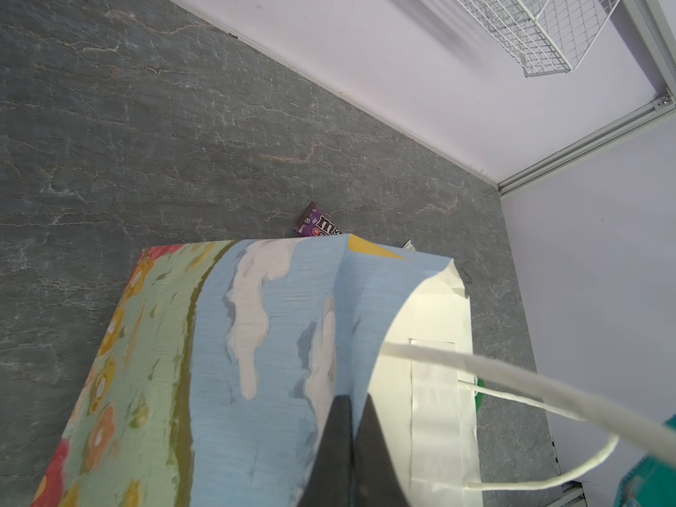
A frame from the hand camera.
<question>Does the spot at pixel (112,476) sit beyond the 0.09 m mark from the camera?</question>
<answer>Yes</answer>
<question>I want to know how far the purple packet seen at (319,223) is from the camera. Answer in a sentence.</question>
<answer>Looking through the camera, the purple packet seen at (319,223) is about 0.420 m away.</answer>
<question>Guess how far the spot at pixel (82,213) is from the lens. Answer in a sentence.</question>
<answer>From the viewpoint of this photo, the spot at pixel (82,213) is 0.290 m away.</answer>
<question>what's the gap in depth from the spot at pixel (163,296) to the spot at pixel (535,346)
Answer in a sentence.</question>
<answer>Seen from the camera, the spot at pixel (535,346) lies further off than the spot at pixel (163,296) by about 0.524 m.</answer>
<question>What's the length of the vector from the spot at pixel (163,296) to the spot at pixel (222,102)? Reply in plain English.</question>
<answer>Straight-line distance, the spot at pixel (163,296) to the spot at pixel (222,102): 0.332 m.</answer>
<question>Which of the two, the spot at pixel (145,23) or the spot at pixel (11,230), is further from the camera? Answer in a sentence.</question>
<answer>Between the spot at pixel (145,23) and the spot at pixel (11,230), the object deeper in the scene is the spot at pixel (145,23).</answer>
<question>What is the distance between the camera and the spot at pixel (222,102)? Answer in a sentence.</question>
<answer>The camera's distance to the spot at pixel (222,102) comes out to 0.412 m.</answer>
